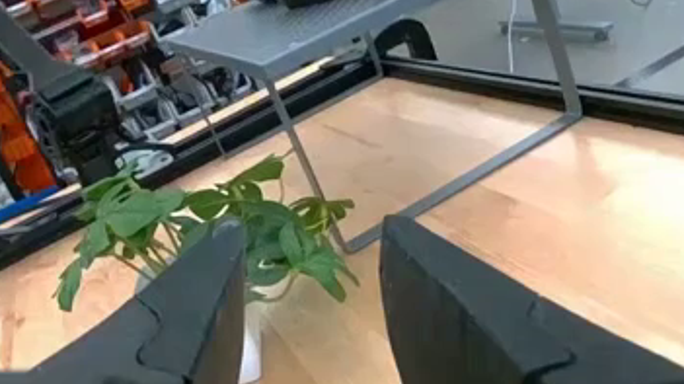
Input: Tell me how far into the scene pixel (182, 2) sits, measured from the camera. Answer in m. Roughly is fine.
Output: 2.1 m
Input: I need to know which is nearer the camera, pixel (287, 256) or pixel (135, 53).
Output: pixel (287, 256)
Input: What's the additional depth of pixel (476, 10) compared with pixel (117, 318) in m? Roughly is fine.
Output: 3.6 m
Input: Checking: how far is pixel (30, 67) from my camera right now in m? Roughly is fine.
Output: 0.7 m
